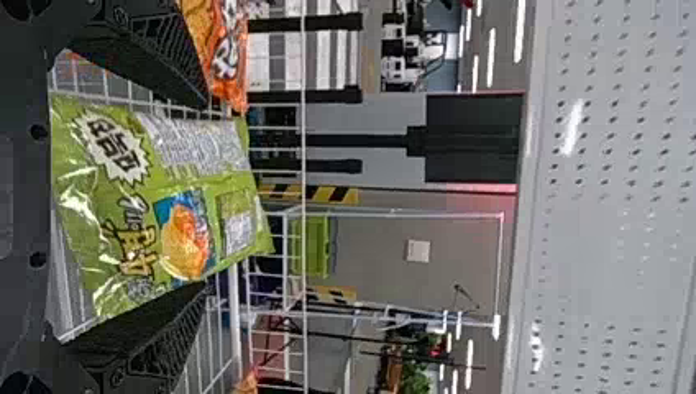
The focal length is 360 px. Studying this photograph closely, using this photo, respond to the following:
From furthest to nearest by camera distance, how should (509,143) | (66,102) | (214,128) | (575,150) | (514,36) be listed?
(514,36) → (509,143) → (575,150) → (214,128) → (66,102)

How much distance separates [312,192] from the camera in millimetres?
2145

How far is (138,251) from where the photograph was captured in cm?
23.3

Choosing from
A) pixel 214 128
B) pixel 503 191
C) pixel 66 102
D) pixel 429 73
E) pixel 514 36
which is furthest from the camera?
pixel 429 73

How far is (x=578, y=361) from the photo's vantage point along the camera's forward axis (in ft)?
1.311

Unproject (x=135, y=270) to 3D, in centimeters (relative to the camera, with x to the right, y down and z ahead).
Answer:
(-14.0, 4.9, 23.2)

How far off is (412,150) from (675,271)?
3.094 feet

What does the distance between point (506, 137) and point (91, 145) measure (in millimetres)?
1239

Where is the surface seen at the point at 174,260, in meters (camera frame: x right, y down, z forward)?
(-0.124, 0.046, 0.254)

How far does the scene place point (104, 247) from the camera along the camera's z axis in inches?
8.57

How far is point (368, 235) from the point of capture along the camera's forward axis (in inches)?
83.12

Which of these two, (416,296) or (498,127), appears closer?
(498,127)

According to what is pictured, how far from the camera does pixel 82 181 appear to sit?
0.208 meters

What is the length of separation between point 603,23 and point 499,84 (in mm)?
6570

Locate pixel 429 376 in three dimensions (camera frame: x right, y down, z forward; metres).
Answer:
(1.476, 3.304, 6.441)

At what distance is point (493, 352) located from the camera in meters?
6.205

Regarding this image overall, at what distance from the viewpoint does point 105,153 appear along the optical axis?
220mm

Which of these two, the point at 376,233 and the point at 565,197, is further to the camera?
the point at 376,233

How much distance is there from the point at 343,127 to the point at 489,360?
19.397ft

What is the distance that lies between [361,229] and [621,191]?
1770 mm

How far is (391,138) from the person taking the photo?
1.279 meters

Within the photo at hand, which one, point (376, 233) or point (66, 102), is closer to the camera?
point (66, 102)

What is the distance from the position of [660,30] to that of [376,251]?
1856 millimetres
